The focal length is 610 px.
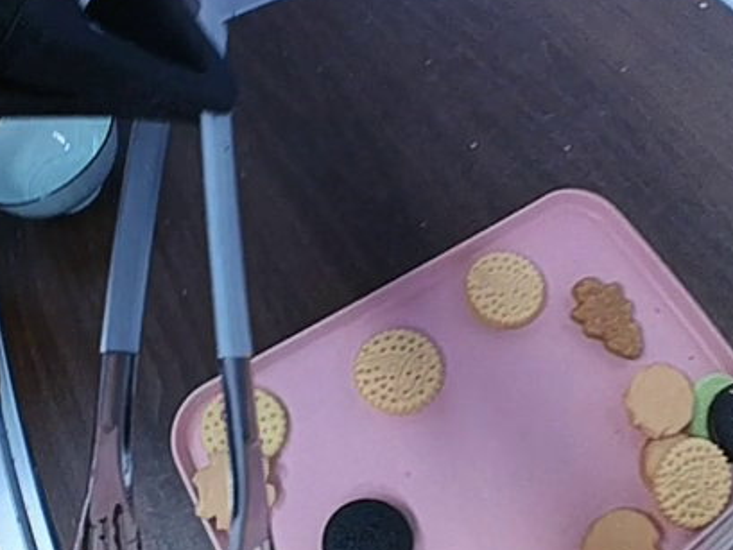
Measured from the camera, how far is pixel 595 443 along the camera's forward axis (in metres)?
0.311

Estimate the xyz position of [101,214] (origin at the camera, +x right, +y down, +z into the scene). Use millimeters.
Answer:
(-190, -45, 408)

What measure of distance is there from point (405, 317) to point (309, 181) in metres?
0.122

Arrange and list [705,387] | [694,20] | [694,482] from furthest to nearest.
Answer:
[694,20] > [705,387] > [694,482]

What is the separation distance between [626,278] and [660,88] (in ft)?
0.622

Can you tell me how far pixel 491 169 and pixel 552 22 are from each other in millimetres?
182

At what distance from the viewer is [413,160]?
41.4 cm

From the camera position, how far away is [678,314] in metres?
0.344

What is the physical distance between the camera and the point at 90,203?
1.358 feet

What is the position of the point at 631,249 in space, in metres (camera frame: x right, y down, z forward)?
(0.170, -0.016, 0.364)

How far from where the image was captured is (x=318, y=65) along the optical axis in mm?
467

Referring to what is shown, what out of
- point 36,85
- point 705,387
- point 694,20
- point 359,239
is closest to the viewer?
point 36,85

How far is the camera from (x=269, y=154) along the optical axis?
42.4 cm

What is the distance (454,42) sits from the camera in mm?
473

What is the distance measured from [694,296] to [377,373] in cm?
21.0

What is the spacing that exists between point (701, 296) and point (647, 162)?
10.8 cm

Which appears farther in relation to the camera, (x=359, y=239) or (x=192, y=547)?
(x=359, y=239)

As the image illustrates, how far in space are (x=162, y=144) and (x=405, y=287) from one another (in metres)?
0.193

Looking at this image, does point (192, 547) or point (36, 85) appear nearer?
point (36, 85)

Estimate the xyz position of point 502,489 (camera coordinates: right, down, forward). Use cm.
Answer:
(7.3, 11.2, 30.2)

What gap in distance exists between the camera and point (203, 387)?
0.328m

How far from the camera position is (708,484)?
10.93 inches
